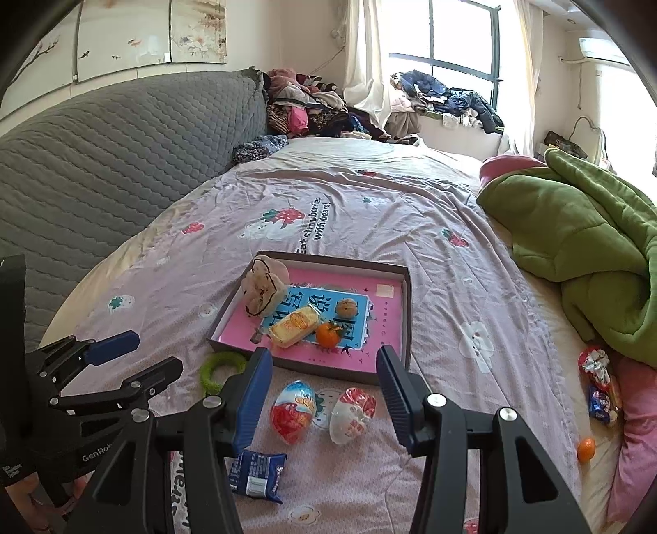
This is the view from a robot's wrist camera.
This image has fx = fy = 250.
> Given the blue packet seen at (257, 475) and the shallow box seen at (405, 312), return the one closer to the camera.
the blue packet
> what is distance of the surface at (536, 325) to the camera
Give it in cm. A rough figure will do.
35 cm
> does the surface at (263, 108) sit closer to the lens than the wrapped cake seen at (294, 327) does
no
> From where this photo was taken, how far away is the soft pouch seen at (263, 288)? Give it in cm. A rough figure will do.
41 cm
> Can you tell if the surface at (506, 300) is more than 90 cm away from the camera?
no
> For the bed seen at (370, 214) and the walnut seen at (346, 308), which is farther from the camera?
the bed
